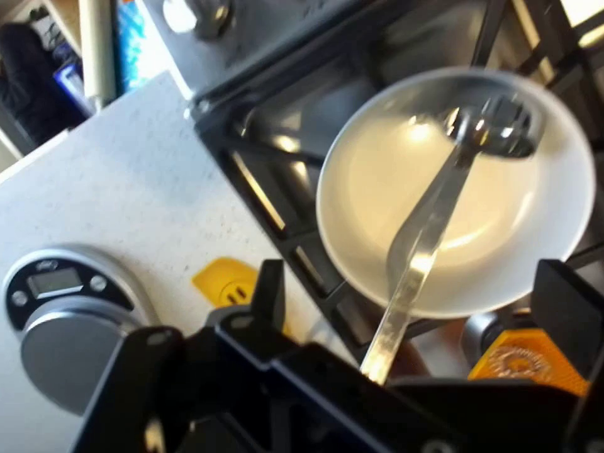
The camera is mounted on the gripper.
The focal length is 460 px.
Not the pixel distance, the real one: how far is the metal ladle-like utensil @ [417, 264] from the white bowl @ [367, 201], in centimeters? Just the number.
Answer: 6.4
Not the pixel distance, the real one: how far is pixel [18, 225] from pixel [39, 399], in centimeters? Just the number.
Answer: 24.1
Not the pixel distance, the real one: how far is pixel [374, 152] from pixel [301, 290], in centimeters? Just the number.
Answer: 17.7
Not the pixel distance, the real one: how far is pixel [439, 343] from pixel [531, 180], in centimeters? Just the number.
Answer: 20.8
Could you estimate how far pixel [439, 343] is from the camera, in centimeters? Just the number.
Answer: 48.0
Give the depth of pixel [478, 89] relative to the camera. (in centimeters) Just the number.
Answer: 29.3
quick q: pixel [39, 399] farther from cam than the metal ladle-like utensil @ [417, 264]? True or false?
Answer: True.
